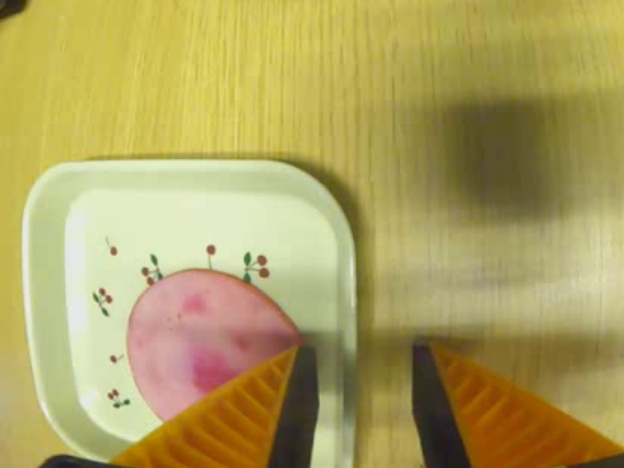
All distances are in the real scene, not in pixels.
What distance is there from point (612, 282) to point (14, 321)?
11.73 inches

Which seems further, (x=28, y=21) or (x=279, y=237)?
(x=28, y=21)

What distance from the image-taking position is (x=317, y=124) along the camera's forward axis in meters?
0.179

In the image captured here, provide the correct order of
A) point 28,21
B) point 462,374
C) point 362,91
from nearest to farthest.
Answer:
point 462,374 < point 362,91 < point 28,21

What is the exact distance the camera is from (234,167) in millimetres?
171

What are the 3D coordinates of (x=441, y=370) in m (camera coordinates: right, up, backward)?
(0.036, -0.046, -0.134)

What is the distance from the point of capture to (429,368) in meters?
0.139

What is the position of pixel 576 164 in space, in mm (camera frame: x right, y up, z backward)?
(86, 24, -145)

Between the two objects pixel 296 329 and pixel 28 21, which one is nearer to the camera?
pixel 296 329

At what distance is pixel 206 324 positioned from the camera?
0.187 m

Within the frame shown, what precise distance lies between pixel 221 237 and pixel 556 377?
0.447 ft

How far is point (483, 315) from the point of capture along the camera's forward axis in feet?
0.526

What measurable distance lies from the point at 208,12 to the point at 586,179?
17.3 centimetres

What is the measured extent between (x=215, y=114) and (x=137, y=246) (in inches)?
2.85

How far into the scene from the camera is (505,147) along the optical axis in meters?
0.154

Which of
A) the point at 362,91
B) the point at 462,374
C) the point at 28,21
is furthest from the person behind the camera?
the point at 28,21

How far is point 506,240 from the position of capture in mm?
156

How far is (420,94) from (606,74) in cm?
6.7

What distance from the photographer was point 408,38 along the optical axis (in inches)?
6.41

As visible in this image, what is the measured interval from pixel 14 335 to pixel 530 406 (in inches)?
10.75

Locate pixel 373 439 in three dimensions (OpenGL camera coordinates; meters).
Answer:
(0.022, -0.095, -0.181)

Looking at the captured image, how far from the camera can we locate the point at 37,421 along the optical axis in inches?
10.04

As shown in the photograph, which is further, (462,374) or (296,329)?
(296,329)
